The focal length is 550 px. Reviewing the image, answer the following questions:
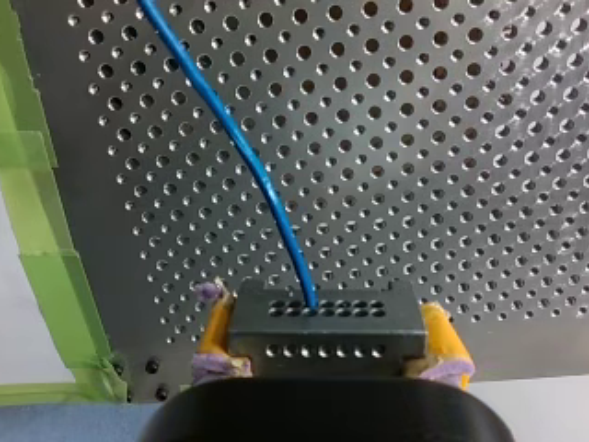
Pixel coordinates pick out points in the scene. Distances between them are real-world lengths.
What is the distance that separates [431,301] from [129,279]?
22.8 centimetres

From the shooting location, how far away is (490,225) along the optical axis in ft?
1.256

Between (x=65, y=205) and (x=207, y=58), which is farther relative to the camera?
(x=65, y=205)

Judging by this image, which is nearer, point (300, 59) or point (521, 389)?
point (300, 59)

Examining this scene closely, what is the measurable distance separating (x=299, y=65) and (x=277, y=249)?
13.2cm

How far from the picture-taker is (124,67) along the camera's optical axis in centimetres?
34.3

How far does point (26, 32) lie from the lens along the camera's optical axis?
0.336 m

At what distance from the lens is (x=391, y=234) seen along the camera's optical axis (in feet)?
1.290

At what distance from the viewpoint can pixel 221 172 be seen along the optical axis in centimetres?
37.3

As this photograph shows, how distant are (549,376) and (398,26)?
1.018 ft

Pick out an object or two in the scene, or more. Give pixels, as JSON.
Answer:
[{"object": "blue cable", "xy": [247, 153]}, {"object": "black connector", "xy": [324, 325]}]

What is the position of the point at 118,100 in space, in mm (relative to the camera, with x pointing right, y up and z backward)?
(-110, 75, -356)

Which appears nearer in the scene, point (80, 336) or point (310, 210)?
point (310, 210)

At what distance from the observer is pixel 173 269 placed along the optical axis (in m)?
0.412

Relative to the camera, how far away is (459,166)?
36.3 centimetres

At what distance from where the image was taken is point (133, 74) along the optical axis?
34.5 centimetres

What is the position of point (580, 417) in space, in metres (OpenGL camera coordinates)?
(0.249, -0.171, -0.469)

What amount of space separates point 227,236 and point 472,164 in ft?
0.577
